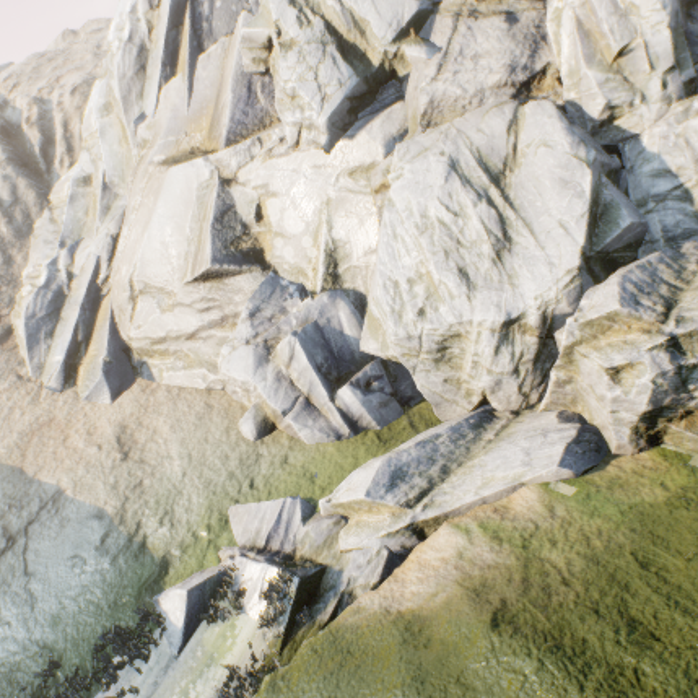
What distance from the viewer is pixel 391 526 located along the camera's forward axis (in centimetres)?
920

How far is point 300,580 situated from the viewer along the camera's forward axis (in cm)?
881

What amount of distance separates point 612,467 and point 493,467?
1.83 m

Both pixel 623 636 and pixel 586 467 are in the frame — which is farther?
pixel 586 467

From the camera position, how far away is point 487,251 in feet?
35.0

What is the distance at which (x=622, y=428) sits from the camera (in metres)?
8.57

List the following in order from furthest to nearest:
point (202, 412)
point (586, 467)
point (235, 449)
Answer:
point (202, 412), point (235, 449), point (586, 467)

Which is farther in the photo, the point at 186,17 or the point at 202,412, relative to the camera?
the point at 186,17

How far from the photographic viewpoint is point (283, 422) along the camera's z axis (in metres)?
12.6

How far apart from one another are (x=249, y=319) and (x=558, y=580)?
31.7 feet

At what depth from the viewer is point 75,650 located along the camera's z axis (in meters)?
9.57

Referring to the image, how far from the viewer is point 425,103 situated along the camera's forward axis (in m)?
13.3

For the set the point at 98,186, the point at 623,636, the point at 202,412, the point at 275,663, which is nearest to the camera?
the point at 623,636

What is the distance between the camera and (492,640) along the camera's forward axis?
21.3 feet

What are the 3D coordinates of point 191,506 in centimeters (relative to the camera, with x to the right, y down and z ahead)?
(-373, 374, 1175)

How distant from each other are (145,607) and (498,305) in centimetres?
906

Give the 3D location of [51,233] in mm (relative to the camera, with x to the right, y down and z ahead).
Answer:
(-12746, -4870, 21599)

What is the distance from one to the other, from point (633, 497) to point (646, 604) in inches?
76.3

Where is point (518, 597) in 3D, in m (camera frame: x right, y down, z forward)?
(2.29, 3.42, 7.10)

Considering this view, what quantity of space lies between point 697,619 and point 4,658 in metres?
12.1

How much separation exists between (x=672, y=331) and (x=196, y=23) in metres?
18.1

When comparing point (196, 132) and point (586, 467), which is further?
point (196, 132)

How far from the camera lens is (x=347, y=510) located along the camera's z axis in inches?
390
